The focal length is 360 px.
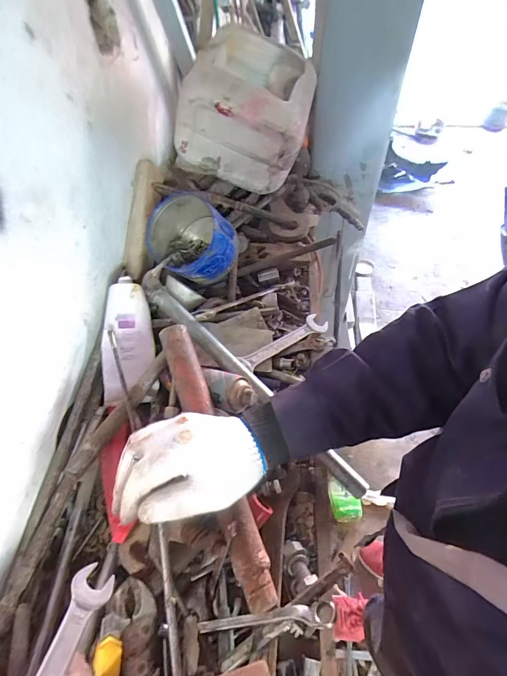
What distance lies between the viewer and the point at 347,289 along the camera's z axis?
3.898 ft

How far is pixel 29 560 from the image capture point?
1.268ft

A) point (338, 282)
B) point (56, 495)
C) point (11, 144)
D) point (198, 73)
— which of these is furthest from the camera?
point (338, 282)

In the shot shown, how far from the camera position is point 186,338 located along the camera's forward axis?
1.663 feet

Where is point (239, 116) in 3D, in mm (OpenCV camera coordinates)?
(-24, -373, 599)

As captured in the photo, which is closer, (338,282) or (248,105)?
(248,105)

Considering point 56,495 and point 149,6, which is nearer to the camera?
point 56,495

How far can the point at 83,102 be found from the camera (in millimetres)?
495

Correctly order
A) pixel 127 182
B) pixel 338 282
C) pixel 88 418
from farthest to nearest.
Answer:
pixel 338 282 → pixel 127 182 → pixel 88 418

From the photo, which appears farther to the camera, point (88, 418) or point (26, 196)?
point (88, 418)

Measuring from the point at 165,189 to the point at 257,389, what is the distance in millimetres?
437

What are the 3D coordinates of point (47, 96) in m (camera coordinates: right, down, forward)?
(-0.247, -0.290, 0.428)

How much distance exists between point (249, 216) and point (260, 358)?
1.058ft

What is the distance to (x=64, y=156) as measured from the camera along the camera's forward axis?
0.469 metres

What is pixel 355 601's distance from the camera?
111.7cm

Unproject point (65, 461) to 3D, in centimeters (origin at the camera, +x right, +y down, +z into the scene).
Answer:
(-24.2, 16.0, 46.0)

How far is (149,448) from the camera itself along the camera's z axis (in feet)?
1.084

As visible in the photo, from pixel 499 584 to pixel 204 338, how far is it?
1.406 ft

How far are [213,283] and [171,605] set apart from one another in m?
0.493

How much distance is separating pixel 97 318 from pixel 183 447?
321mm

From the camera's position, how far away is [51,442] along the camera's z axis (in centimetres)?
45.0

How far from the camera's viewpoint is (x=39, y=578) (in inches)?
17.05

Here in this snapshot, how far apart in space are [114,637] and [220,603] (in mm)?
118
